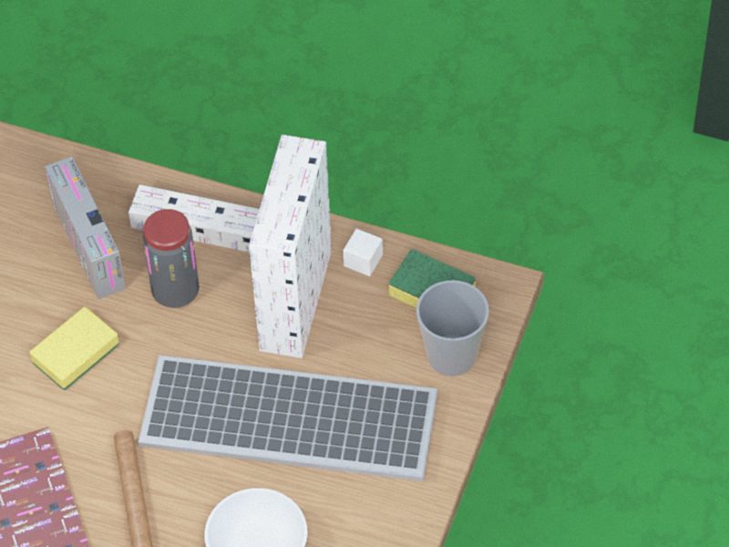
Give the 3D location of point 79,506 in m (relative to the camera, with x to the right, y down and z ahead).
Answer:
(-0.350, 0.286, 3.130)

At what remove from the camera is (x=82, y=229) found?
3260 mm

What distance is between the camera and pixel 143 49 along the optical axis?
14.959 feet

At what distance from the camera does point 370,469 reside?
3.136 meters

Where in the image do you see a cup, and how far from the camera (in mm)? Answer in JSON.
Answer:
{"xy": [452, 325], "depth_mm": 3243}

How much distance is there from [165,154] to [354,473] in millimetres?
1395

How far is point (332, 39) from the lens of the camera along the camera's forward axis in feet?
14.975

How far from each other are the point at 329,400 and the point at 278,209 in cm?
26.5

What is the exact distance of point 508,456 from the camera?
406.9cm

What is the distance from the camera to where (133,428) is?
3.192 meters

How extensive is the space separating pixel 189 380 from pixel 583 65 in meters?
1.530

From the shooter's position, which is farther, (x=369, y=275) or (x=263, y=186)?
(x=263, y=186)

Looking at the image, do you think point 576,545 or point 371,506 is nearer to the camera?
point 371,506

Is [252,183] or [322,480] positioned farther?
[252,183]

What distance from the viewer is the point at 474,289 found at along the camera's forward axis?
317.6 cm

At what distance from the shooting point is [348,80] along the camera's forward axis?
14.798ft

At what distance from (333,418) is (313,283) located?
17.9cm

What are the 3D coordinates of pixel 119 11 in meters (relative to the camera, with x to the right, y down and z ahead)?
(-0.443, -0.475, 4.612)
